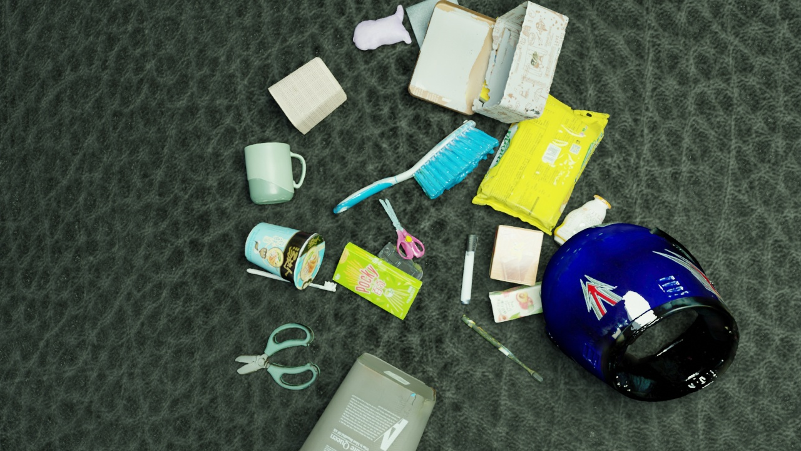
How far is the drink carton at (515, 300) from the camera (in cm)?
104.2
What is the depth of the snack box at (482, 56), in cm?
106.1
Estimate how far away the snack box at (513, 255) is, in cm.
102.2
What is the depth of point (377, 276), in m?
1.05
